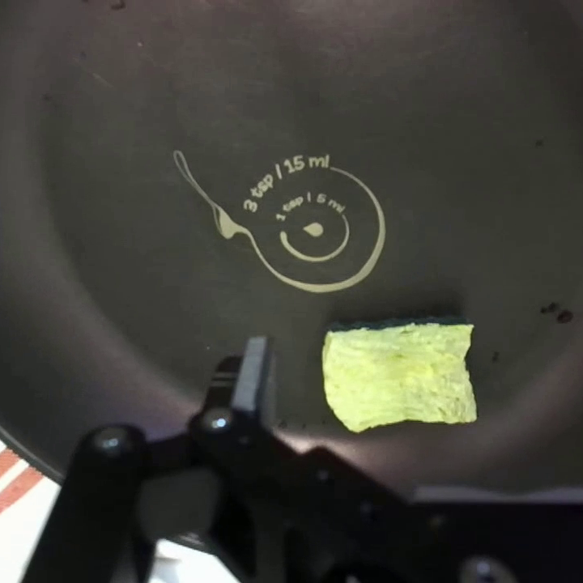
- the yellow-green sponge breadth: 0.06 metres
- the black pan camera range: 0.24 metres
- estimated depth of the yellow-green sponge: 0.25 metres
